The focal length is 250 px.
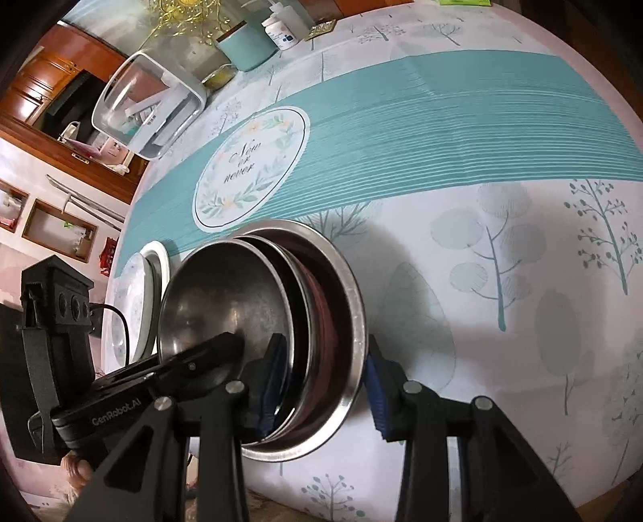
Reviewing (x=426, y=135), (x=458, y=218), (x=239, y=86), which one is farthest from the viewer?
(x=239, y=86)

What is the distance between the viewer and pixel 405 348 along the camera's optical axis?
0.460 ft

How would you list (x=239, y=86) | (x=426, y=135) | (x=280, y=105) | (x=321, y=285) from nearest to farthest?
(x=321, y=285), (x=426, y=135), (x=280, y=105), (x=239, y=86)

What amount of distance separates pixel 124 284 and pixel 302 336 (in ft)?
1.331

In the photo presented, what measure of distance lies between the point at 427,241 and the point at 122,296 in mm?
465

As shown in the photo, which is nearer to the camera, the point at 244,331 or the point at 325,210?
the point at 244,331

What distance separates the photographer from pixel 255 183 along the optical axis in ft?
0.835

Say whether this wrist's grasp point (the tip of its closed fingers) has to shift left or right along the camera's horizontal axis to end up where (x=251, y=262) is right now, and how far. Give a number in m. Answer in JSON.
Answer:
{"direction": "left", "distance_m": 0.041}

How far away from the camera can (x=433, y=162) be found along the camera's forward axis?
162 mm

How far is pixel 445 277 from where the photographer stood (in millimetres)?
140

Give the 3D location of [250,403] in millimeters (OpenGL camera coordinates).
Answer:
(-24, -43, -73)

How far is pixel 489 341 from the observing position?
0.383 ft

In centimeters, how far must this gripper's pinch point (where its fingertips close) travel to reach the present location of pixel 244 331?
5.6

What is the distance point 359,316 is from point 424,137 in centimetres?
16.5

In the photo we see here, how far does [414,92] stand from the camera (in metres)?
0.188

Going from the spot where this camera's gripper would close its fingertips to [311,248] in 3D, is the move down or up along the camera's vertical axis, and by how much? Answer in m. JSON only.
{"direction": "up", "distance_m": 0.051}

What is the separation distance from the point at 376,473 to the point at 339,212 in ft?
0.641

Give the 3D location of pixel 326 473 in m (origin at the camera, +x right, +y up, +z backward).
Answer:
(0.003, -0.143, -0.136)

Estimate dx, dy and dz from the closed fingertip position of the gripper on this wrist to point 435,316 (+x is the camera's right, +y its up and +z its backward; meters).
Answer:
(0.067, 0.012, -0.008)

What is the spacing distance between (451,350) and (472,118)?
0.193 metres

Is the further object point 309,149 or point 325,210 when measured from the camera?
point 309,149

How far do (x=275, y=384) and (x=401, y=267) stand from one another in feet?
0.356

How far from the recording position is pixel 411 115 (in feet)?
0.599

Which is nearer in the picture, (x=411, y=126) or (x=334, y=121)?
(x=411, y=126)

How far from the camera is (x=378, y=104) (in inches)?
8.08

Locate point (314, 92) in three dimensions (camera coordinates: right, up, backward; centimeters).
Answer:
(-1.1, 24.7, -26.3)

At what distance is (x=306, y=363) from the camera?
103mm
